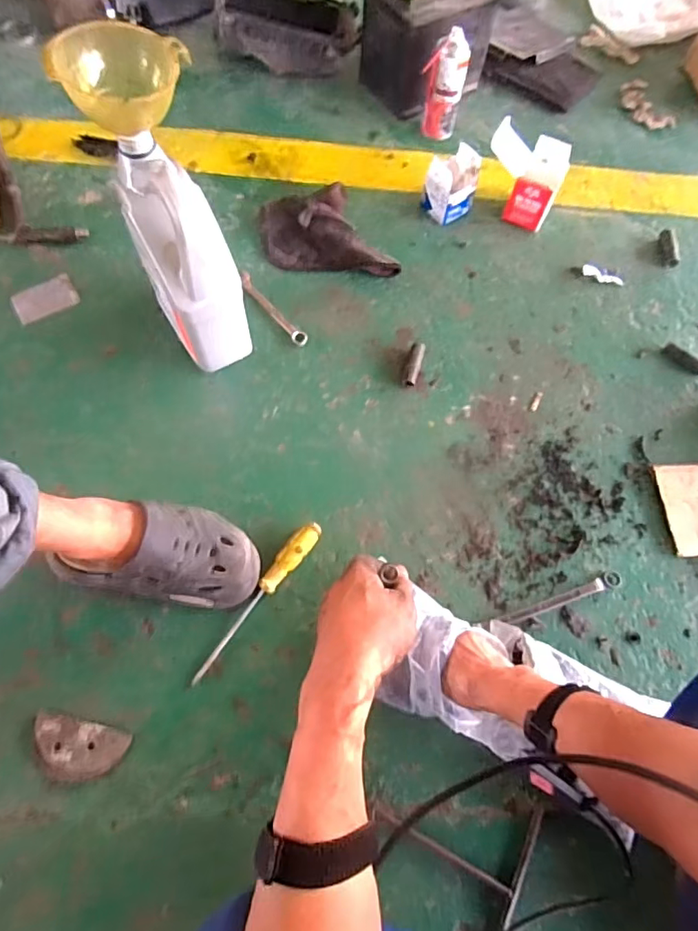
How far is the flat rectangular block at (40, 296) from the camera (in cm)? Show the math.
Edge pixels: (15, 313), (74, 287)
True span ≈ 11.1 cm
Span in the image = √((74 - 15)² + (313 - 287)²) = 64 px
Focal length ≈ 520 px
Depth = focal length × true span / span in the image = 520 × 11.1 / 64 = 90.2 cm
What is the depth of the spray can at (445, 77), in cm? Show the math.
Edge pixels: (456, 26), (430, 139)
True span ≈ 22.7 cm
Span in the image = √((456 - 430)² + (139 - 26)²) = 116 px
Depth = focal length × true span / span in the image = 520 × 22.7 / 116 = 101.8 cm
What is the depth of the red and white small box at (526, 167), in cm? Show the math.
Edge pixels: (546, 135), (505, 222)
True span ≈ 17.6 cm
Span in the image = √((546 - 505)² + (222 - 135)²) = 96 px
Depth = focal length × true span / span in the image = 520 × 17.6 / 96 = 95.3 cm
